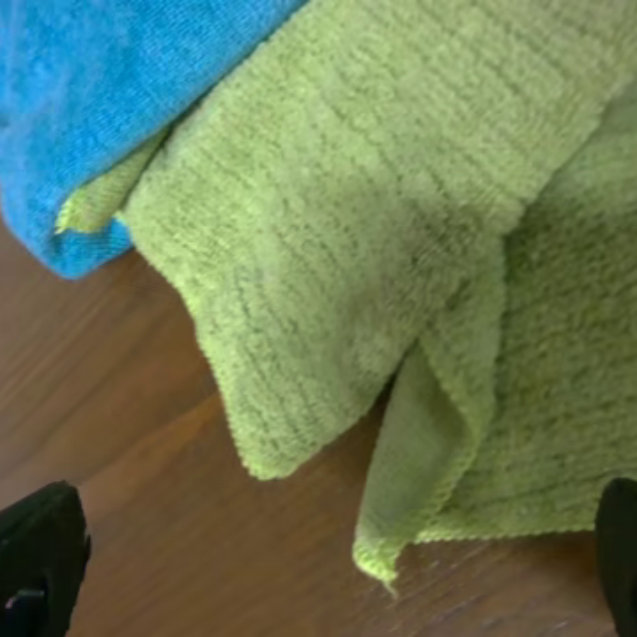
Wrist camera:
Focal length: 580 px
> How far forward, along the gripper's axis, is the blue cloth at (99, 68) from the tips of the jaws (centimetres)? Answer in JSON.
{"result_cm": 11.8}
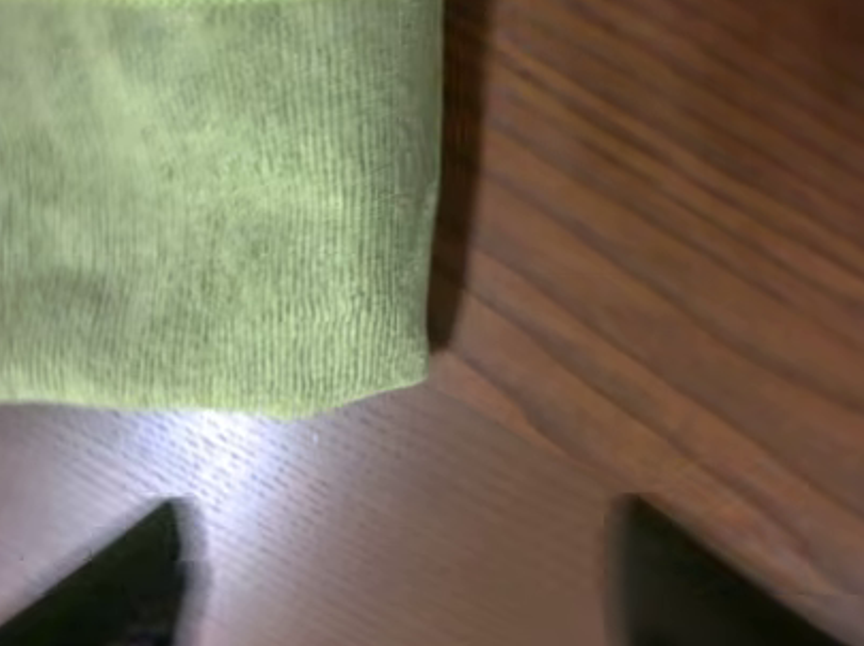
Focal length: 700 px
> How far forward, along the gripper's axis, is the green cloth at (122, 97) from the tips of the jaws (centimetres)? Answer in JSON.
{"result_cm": 8.5}
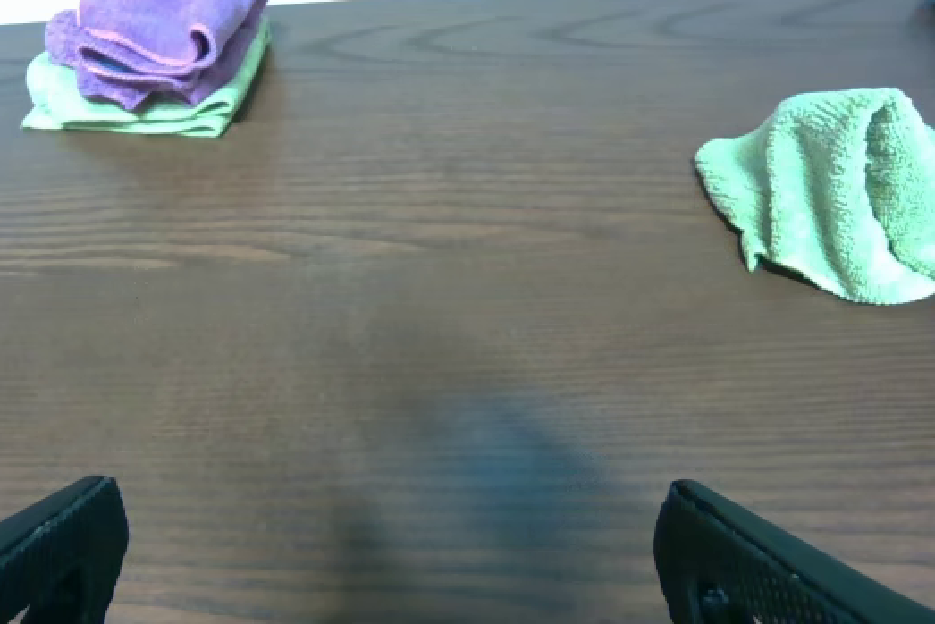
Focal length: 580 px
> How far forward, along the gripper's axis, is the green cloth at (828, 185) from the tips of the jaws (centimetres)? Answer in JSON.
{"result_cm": 20.0}
